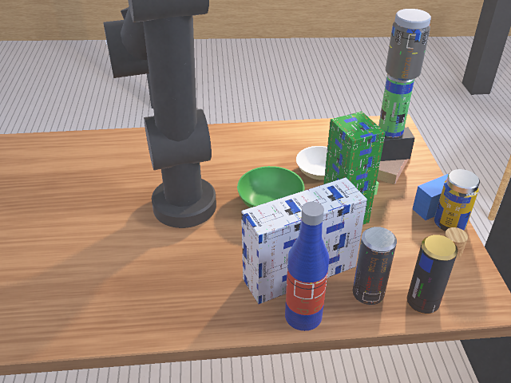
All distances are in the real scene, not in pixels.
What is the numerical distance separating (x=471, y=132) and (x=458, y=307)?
225.4 cm

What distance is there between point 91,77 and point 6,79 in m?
0.516

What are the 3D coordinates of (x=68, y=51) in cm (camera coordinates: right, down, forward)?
(-125.1, -93.6, 368.4)

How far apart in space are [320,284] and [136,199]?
47.0cm

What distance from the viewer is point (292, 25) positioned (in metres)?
3.783

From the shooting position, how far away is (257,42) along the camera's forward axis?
3.786 meters

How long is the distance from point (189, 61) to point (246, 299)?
394mm

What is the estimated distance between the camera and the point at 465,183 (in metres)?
0.973

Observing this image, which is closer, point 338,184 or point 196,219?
point 338,184

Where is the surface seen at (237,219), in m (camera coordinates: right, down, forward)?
(-0.035, 0.055, 1.066)

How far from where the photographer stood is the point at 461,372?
1839 mm

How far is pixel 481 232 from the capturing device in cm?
235.1

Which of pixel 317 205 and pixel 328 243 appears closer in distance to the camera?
pixel 317 205

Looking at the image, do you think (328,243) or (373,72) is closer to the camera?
(328,243)

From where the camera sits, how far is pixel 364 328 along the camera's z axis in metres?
0.872

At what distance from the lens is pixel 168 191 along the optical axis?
1.030 m

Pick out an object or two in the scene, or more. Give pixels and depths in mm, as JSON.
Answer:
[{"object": "bowl", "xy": [268, 185], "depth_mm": 1133}, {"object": "box", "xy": [283, 228], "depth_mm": 821}]

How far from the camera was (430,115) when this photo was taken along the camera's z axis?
3069 millimetres
